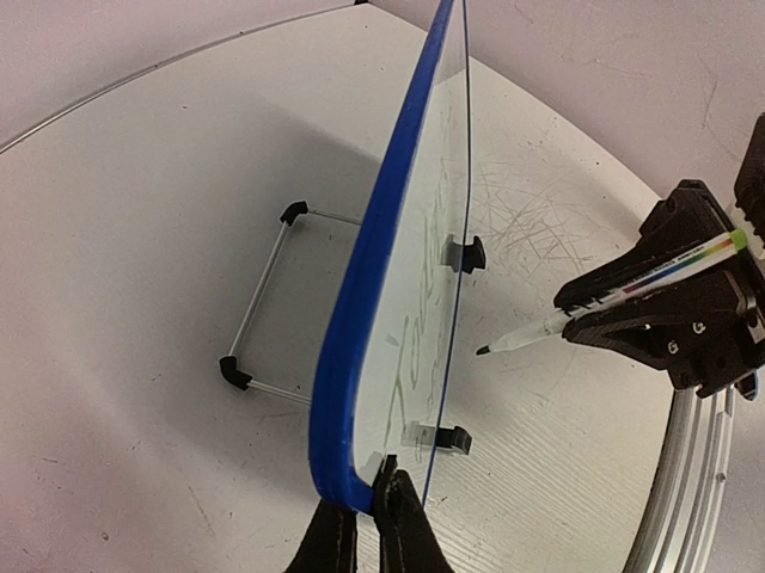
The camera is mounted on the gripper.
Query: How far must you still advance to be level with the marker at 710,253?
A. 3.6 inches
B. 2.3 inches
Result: B
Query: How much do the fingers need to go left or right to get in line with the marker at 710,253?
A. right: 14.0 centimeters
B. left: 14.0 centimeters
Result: A
